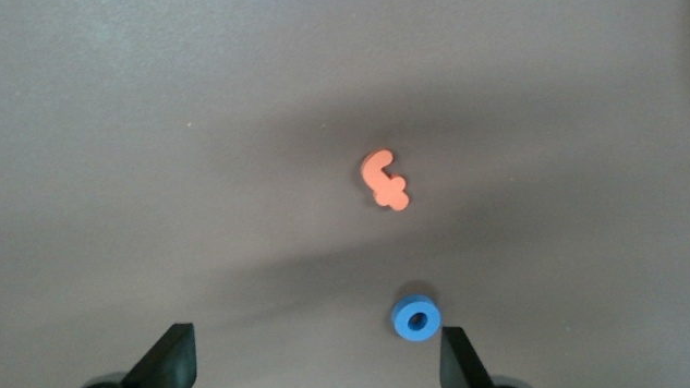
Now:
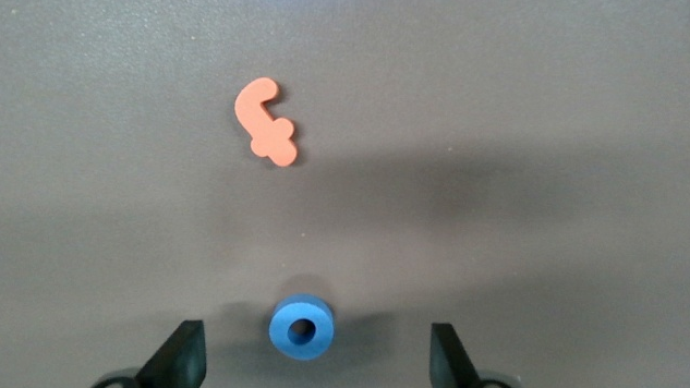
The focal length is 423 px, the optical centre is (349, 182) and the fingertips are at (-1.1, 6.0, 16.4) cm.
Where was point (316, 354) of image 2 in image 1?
[428, 336]
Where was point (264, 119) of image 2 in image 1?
[384, 179]
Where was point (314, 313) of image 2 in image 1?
[427, 308]
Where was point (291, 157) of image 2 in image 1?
[405, 203]
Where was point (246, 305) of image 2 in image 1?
[371, 302]
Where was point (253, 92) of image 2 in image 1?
[376, 161]
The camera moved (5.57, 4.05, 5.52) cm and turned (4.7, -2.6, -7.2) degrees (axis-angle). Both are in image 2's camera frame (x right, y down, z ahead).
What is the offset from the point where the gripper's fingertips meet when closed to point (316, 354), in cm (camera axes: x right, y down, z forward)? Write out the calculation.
Match in image 1: (428, 336)
Lens distortion: small
Without the rotation = (428, 336) rotated by (-4.7, 2.6, 7.2) degrees = (428, 389)
Disparity in x = 428 - 316 = 112 px
Pixels from centre = 428 - 349 = 79 px
Depth = (focal length * move right - pixels from centre * move ahead) / disparity = (423 * 5.57 - 79 * 5.52) / 112 = (2356.11 - 436.08) / 112 = 1920.03 / 112 = 17.1 cm
Right of the camera = (x - centre x) * depth / focal length = (316 - 349) * 17.1 / 423 = -1.3 cm
Down from the camera = (y - centre y) * depth / focal length = (354 - 182) * 17.1 / 423 = 7.0 cm
From the fingertips = (right, down, depth) - fingertips = (-1.3, 7.0, 17.1) - (-1.1, 6.0, 16.4) = (-0.2, 1.0, 0.7) cm
Would closing now pinch that exact spot? maybe
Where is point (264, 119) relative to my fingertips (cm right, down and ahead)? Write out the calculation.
Match in image 1: (384, 179)
Lens distortion: small
Without the rotation = (384, 179) rotated by (-4.7, 2.6, 7.2) degrees = (401, 219)
Disparity in x = 401 - 264 = 137 px
Pixels from centre = 401 - 349 = 52 px
Depth = (focal length * move right - pixels from centre * move ahead) / disparity = (423 * 5.57 - 52 * 5.52) / 137 = (2356.11 - 287.04) / 137 = 2069.07 / 137 = 15.1 cm
Right of the camera = (x - centre x) * depth / focal length = (264 - 349) * 15.1 / 423 = -3.0 cm
Down from the camera = (y - centre y) * depth / focal length = (119 - 182) * 15.1 / 423 = -2.2 cm
From the fingertips = (right, down, depth) - fingertips = (-3.0, -2.2, 15.1) - (-1.1, 6.0, 16.4) = (-1.9, -8.2, -1.3) cm
Would closing now pinch that exact spot? no
